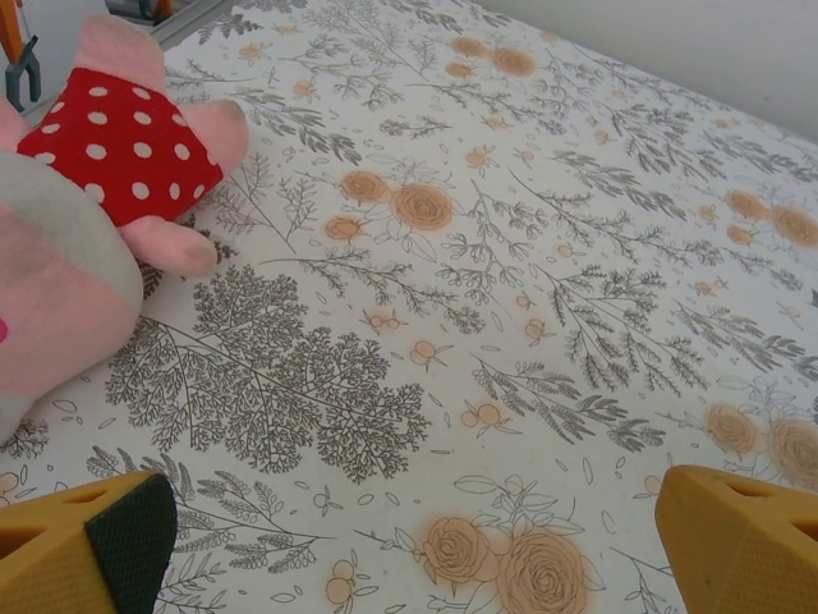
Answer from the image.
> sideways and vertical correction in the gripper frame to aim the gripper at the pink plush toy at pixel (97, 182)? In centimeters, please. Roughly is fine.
14 to the left, then 3 up
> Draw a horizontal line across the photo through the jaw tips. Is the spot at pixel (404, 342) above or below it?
above
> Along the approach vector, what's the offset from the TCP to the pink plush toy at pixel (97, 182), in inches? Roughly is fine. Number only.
6
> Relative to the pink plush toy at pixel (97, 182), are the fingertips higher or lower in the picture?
lower
